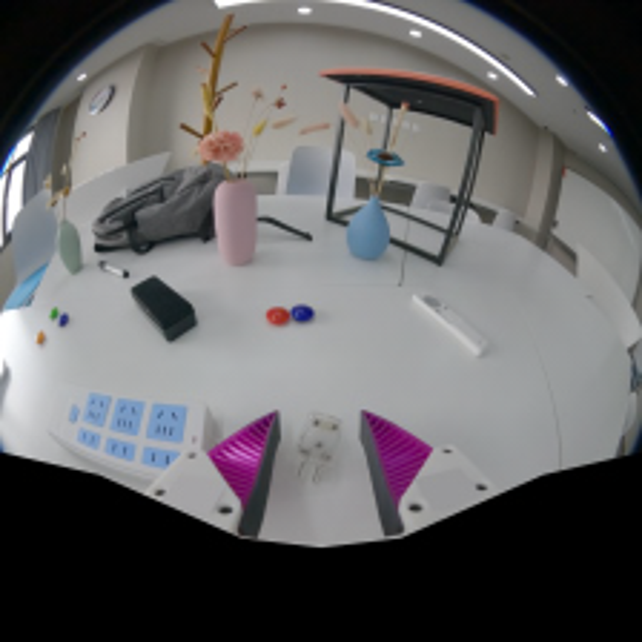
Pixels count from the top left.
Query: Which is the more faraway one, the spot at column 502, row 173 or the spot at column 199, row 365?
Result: the spot at column 502, row 173
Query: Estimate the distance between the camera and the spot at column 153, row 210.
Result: 43.3 centimeters
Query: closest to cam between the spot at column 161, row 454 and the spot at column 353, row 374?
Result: the spot at column 161, row 454
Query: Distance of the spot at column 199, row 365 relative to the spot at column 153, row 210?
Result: 42.4 centimeters
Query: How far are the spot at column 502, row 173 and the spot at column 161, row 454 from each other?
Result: 396.8 centimeters
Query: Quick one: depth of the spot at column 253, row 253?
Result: 45.5 centimeters
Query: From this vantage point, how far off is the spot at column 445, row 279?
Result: 49.7 centimeters
